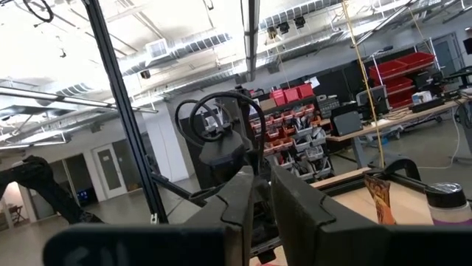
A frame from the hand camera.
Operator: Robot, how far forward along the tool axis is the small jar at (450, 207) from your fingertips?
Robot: 18.3 cm.
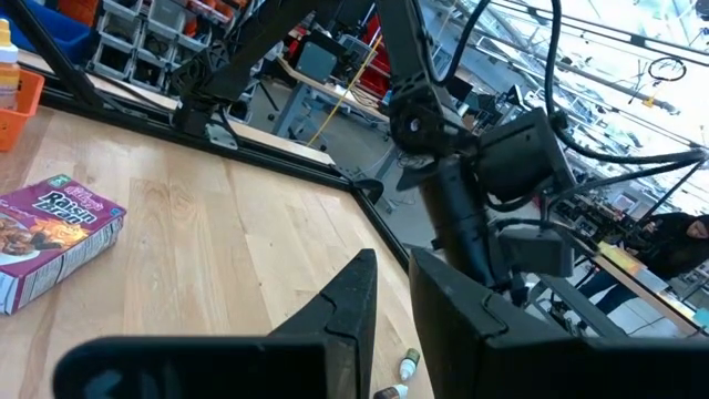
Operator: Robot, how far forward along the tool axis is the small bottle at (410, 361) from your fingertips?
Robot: 24.3 cm.
